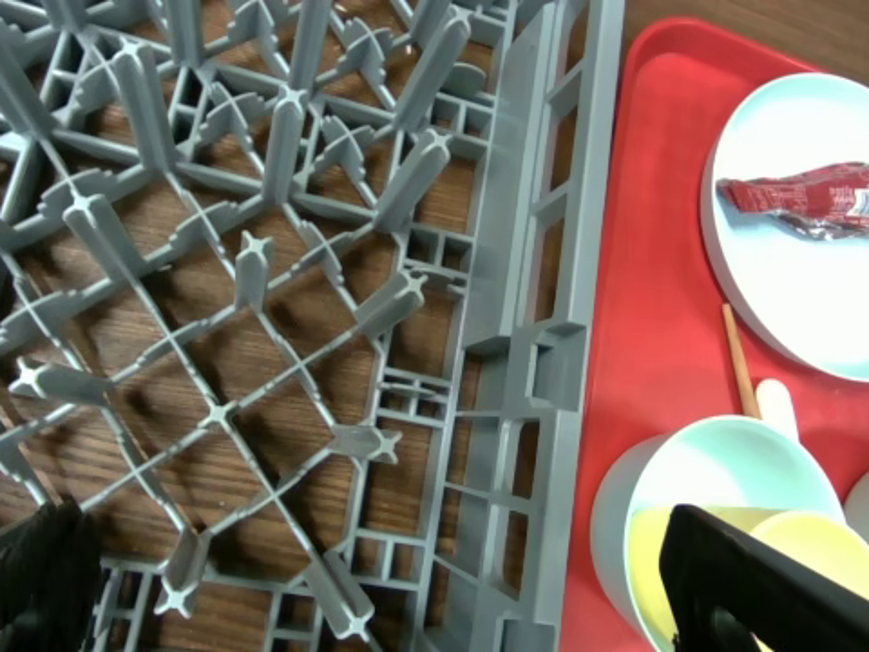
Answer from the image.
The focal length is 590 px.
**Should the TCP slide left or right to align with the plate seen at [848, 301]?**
right

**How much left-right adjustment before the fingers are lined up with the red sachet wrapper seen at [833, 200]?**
right: 26.3 centimetres

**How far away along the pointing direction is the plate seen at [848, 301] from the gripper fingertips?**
24.9 centimetres

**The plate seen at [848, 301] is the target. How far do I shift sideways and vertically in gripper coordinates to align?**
right: 27.9 centimetres / down: 6.7 centimetres

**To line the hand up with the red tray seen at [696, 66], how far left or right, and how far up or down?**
right: 19.1 centimetres / up: 5.9 centimetres

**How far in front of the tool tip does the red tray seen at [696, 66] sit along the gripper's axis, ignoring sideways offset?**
31.7 centimetres

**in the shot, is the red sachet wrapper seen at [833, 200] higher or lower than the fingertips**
higher

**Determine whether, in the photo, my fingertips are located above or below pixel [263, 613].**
above

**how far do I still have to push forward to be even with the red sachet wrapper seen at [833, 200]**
26.7 centimetres

